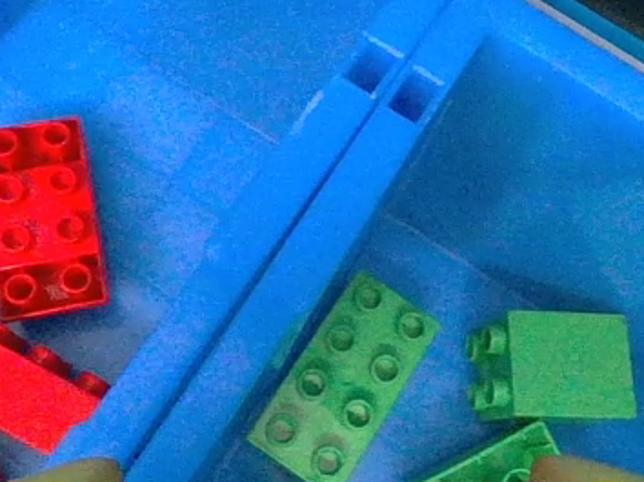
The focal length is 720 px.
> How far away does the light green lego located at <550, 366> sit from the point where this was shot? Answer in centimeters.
21.1 cm
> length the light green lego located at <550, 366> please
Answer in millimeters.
45 mm
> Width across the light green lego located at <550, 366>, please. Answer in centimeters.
3.1 cm
